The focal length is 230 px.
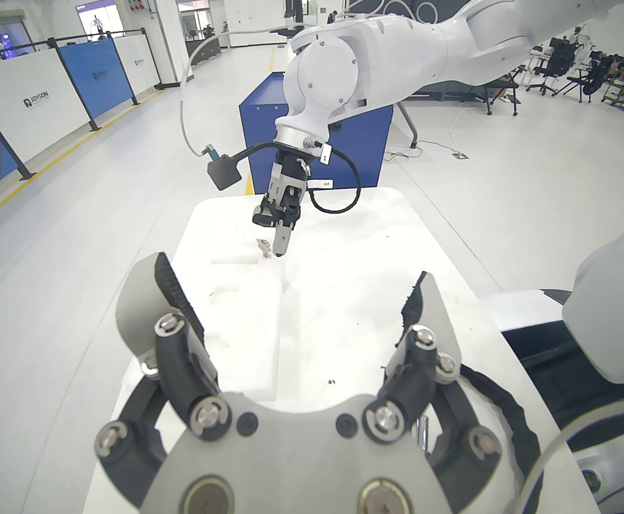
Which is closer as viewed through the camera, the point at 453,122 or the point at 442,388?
the point at 442,388

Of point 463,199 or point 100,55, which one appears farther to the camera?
point 100,55

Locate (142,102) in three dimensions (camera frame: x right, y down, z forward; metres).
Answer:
(-3.053, -3.102, 4.319)

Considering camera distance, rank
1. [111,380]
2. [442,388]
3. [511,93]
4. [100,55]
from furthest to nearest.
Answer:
[511,93] → [100,55] → [111,380] → [442,388]

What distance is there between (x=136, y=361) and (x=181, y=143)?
310.0 cm

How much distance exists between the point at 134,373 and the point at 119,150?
11.387ft

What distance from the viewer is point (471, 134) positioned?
8.840 feet

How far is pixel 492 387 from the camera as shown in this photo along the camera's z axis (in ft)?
0.942

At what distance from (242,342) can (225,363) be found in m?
0.035

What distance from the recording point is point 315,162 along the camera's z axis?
69.0 cm

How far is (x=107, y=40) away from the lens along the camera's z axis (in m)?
3.338

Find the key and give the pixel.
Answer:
(263, 247)

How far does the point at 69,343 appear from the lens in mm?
1061

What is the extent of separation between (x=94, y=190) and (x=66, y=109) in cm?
195.1

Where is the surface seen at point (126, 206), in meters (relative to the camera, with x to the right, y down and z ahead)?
(-1.409, -0.448, 1.857)

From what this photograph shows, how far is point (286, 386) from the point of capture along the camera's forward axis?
324 mm

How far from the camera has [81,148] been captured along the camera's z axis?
2.888m

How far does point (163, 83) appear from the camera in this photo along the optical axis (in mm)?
4864
